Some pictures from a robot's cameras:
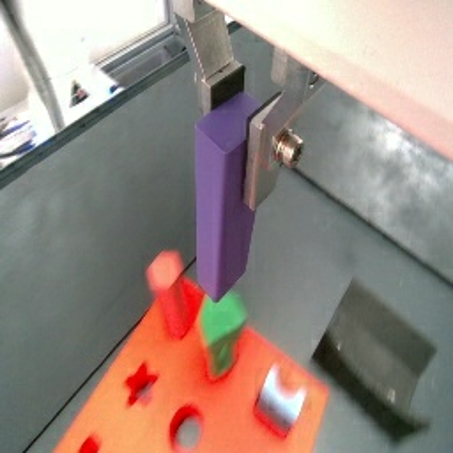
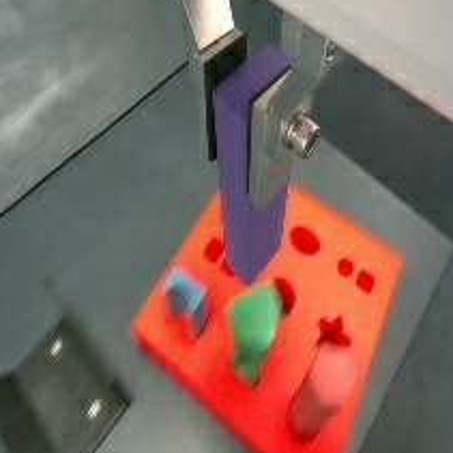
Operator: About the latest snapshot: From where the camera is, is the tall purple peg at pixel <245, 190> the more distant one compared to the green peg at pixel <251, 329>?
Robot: Nope.
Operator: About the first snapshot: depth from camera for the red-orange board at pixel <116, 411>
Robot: The red-orange board at pixel <116, 411> sits about 31.3 cm away.
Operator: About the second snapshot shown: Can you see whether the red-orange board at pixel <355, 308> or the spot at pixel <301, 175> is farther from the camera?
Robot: It's the spot at pixel <301, 175>.
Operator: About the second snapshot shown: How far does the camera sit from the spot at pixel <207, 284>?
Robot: Close to 38.5 cm.
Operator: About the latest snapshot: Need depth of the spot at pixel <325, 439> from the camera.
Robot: 31.8 cm.
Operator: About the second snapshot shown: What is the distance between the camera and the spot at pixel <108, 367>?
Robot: About 33.9 cm from the camera.
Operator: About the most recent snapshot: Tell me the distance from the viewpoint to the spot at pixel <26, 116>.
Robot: 48.9 cm or so.
